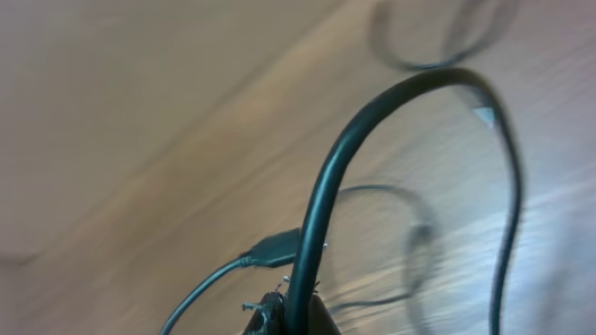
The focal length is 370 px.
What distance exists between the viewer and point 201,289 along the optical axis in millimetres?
578

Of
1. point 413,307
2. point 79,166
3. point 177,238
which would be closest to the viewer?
point 413,307

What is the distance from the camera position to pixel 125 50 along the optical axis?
52.5 centimetres

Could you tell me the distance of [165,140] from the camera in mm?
705

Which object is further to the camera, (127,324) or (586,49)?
(127,324)

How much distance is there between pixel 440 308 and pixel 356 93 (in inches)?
11.36

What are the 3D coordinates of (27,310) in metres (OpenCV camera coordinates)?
(-0.672, 0.357, 0.899)

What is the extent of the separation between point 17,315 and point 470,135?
42.71 inches

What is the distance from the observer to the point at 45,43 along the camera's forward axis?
1.610ft

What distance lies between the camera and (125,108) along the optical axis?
2.013 ft

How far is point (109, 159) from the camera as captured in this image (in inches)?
27.73

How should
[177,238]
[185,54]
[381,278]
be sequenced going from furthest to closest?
[177,238], [185,54], [381,278]

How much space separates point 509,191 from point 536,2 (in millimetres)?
213

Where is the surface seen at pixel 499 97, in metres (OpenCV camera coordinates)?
(0.219, -0.076, 0.398)

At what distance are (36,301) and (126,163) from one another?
0.47m

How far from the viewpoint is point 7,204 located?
2.390ft

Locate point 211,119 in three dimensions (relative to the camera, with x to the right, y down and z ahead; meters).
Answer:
(-0.157, -0.087, 0.670)

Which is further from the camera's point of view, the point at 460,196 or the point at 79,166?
the point at 79,166

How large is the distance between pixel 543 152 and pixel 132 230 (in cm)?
69.6

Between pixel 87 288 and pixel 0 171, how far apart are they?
0.944 ft

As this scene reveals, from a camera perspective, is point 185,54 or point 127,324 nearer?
point 185,54

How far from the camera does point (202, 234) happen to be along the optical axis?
0.61 m

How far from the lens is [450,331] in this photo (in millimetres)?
367
